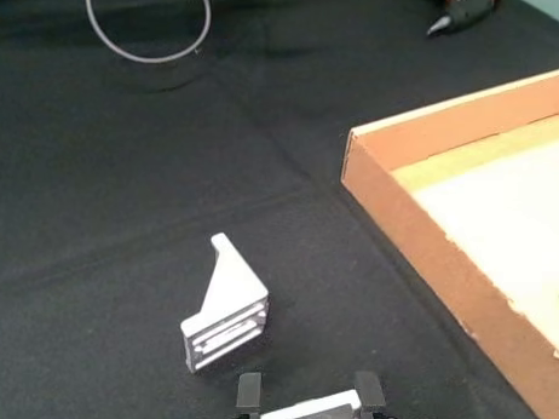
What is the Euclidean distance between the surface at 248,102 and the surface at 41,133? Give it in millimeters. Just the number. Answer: 145
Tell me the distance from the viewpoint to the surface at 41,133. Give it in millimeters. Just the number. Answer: 318
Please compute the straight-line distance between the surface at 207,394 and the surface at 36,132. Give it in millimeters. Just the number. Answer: 219
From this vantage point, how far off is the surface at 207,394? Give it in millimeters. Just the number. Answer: 205
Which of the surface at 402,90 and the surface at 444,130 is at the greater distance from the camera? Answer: surface at 402,90
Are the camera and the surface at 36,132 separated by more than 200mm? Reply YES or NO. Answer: YES
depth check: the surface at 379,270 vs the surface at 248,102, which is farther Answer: surface at 248,102
